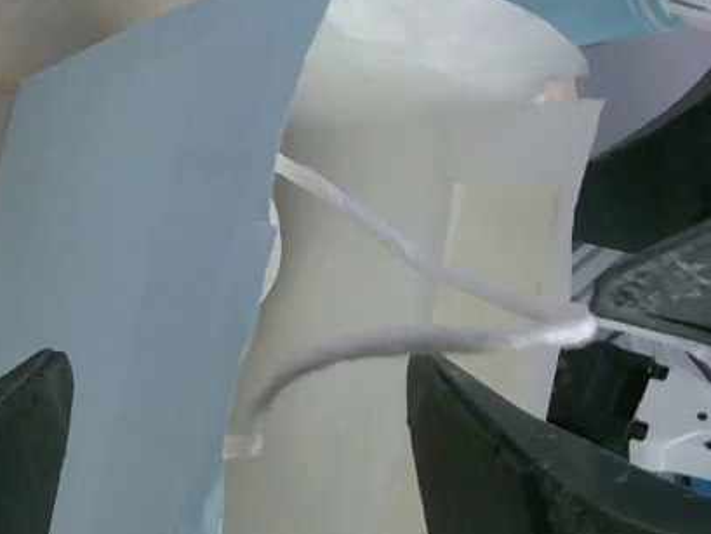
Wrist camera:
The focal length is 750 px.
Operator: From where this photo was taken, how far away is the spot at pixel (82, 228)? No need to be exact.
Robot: 26 centimeters or so.
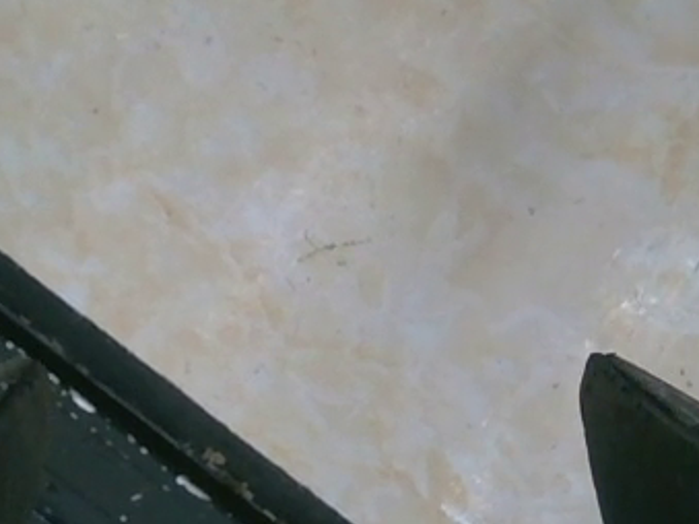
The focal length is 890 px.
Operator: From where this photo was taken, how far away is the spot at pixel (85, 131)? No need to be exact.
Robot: 38 centimeters or so.
